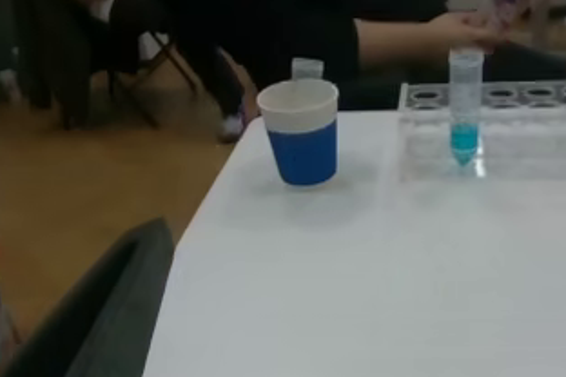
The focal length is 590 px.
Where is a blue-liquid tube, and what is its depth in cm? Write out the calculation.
Pixel: (467, 58)
Edges: (467, 49), (467, 164)
Span in the image = 164 − 49 = 115 px
Actual span ≈ 10.6 cm
Depth = focal length × actual span ÷ span in the image = 590 × 10.6 ÷ 115 = 54.4 cm
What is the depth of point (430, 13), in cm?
101.9
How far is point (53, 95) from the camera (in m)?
2.49
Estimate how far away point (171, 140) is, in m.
2.37
